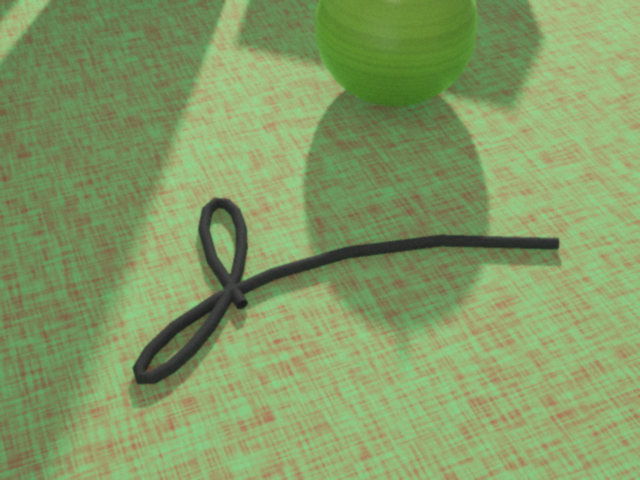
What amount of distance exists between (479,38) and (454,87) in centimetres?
4.8

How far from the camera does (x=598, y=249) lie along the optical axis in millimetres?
357

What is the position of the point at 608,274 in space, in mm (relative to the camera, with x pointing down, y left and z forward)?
(13, -108, 347)

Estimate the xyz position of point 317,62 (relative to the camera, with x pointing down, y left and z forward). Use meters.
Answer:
(-0.087, 0.001, 0.451)

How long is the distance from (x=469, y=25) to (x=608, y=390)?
168mm

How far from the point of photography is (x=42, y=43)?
45.9 centimetres

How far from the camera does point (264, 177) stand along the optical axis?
15.19 inches

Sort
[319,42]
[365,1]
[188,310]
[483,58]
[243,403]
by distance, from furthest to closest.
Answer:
[483,58] → [319,42] → [365,1] → [188,310] → [243,403]

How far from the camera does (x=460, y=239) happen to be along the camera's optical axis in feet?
1.161

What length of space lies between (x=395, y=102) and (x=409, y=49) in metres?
0.030

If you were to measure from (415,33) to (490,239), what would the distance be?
92 millimetres

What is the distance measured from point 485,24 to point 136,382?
27.9cm

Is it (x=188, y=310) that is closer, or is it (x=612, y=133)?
(x=188, y=310)

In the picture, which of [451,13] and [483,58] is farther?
[483,58]

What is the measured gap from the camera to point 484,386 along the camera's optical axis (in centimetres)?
30.8

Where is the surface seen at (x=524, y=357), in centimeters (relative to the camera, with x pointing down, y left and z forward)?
(4.0, -7.0, 31.7)

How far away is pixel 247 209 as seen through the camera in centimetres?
37.1

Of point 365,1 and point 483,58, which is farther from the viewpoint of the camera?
point 483,58

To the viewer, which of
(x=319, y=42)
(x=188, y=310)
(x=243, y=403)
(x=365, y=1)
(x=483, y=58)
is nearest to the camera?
(x=243, y=403)

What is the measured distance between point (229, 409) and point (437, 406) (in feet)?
0.221

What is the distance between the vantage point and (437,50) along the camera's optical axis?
0.384 metres

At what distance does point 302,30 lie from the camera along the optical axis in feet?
1.552

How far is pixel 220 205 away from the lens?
14.49 inches
